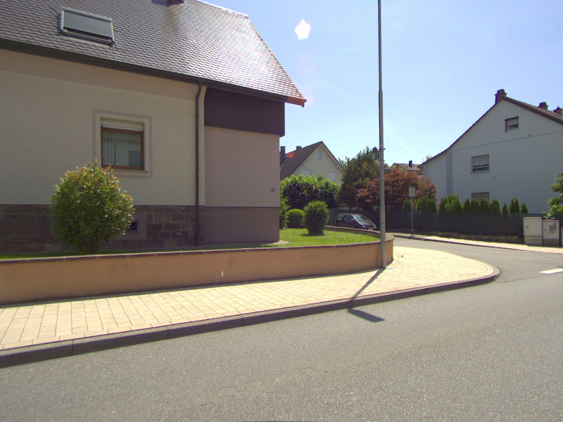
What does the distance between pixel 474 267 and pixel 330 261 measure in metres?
4.44

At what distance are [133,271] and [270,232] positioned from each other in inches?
250

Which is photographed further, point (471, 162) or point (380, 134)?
point (471, 162)

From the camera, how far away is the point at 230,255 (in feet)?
22.6

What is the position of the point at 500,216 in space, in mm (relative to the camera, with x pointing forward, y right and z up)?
(20253, 12695, -304)

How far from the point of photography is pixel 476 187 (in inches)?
1148

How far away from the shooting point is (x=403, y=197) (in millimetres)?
25664

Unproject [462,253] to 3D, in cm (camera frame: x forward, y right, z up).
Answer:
(1330, 692, -155)

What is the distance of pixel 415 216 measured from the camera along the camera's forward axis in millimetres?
24330

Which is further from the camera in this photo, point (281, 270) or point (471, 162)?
point (471, 162)

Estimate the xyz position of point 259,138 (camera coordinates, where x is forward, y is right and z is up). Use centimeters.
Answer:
(1172, -76, 235)

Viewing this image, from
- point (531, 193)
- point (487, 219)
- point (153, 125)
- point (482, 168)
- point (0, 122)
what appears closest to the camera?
point (0, 122)

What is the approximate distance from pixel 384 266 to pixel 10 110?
9649mm

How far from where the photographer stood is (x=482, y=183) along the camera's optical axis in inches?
1130

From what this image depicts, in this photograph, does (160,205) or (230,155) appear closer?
(160,205)

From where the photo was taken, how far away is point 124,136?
969cm

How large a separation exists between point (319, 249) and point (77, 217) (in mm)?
5031

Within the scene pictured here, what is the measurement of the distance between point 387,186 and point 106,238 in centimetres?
2487

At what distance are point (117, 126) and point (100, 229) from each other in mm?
3789

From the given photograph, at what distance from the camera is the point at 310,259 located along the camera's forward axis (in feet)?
26.0

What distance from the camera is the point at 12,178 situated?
7.97 metres

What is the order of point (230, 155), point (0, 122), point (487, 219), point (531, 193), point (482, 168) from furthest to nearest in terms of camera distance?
point (482, 168), point (531, 193), point (487, 219), point (230, 155), point (0, 122)

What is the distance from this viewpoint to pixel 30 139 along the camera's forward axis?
8.16m
